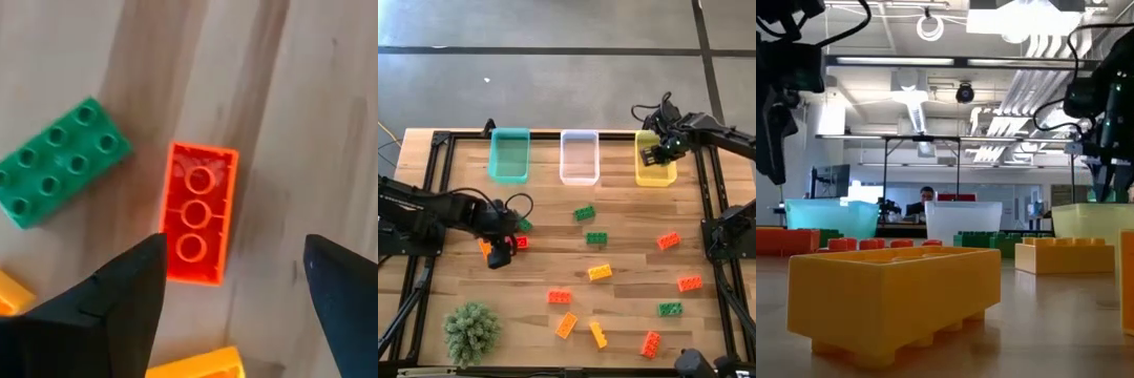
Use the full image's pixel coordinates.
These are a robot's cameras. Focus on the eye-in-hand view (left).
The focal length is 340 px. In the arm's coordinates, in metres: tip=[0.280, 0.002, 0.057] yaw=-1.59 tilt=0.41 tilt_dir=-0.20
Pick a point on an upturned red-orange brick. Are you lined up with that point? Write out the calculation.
Upturned red-orange brick: pixel (197, 213)
Where the gripper would land: (224, 239)
Error right in the image ≈ -0.012 m
Error up in the image ≈ 0.012 m
Image right, in the arm's axes = (cos(yaw), sin(yaw)) = (cos(-1.59), sin(-1.59)) = (-0.019, -1.000)
Image up, in the arm's axes = (-sin(yaw), cos(yaw)) = (1.000, -0.019)
Move = error right × image right + error up × image up = -0.012 × (-0.019, -1.000) + 0.012 × (1.000, -0.019) = (0.012, 0.012) m
New position = tip + move = (0.280, 0.002) + (0.012, 0.012) = (0.292, 0.014) m
Distance to move = √(0.012² + 0.012²) = 0.017 m
Lined up (within 0.02 m)? 0.017 < 0.02, so yes
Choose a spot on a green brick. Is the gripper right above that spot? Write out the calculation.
Green brick: pixel (56, 161)
Where the gripper would land: (224, 239)
Error right in the image ≈ -0.077 m
Error up in the image ≈ 0.036 m
Image right, in the arm's axes = (cos(yaw), sin(yaw)) = (cos(-1.59), sin(-1.59)) = (-0.019, -1.000)
Image up, in the arm's axes = (-sin(yaw), cos(yaw)) = (1.000, -0.019)
Move = error right × image right + error up × image up = -0.077 × (-0.019, -1.000) + 0.036 × (1.000, -0.019) = (0.037, 0.076) m
New position = tip + move = (0.280, 0.002) + (0.037, 0.076) = (0.317, 0.078) m
Distance to move = √(0.037² + 0.076²) = 0.085 m
Lined up (within 0.02 m)? 0.085 ≥ 0.02, so no
